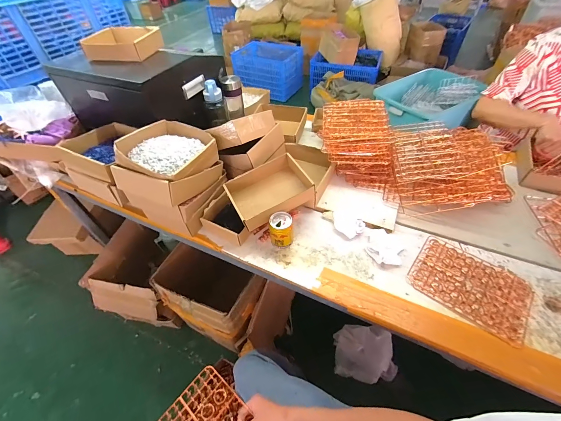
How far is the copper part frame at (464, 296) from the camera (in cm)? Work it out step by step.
Edges: (417, 256), (528, 319)
Actual size ~ 31.3 cm
Size in pixels = sqrt((528 - 417)**2 + (319 - 256)**2) = 128 px
Focal length ~ 260 px
Depth = focal length * actual size / size in pixels = 260 * 31.3 / 128 = 63.6 cm
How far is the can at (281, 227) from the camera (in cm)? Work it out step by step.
Edges: (280, 211), (281, 248)
Actual size ~ 10.1 cm
Size in pixels = sqrt((281 - 280)**2 + (248 - 211)**2) = 37 px
Depth = focal length * actual size / size in pixels = 260 * 10.1 / 37 = 71.0 cm
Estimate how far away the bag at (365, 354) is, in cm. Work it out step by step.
Edges: (334, 368), (397, 368)
Actual size ~ 27.0 cm
Size in pixels = 397 - 334 = 63 px
Depth = focal length * actual size / size in pixels = 260 * 27.0 / 63 = 111.4 cm
